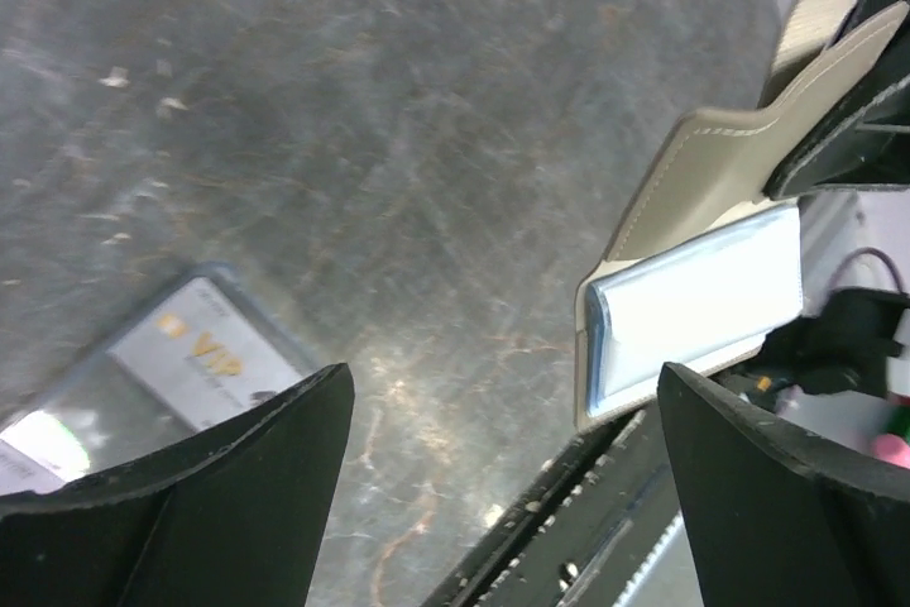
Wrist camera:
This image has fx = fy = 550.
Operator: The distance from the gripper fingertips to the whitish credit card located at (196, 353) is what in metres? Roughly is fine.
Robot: 0.20
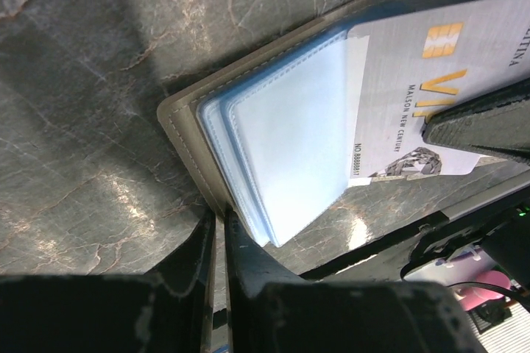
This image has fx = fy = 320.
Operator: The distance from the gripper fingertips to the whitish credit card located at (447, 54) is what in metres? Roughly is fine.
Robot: 0.11
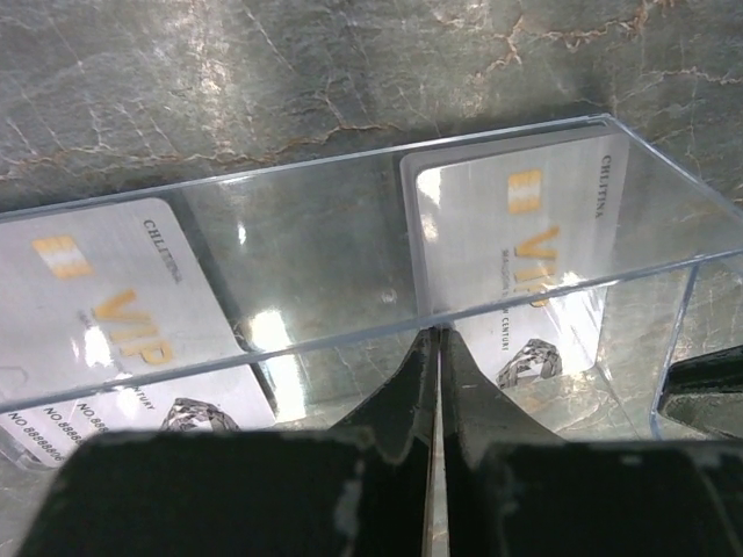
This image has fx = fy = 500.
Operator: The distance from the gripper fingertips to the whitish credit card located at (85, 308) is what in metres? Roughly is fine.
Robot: 0.09
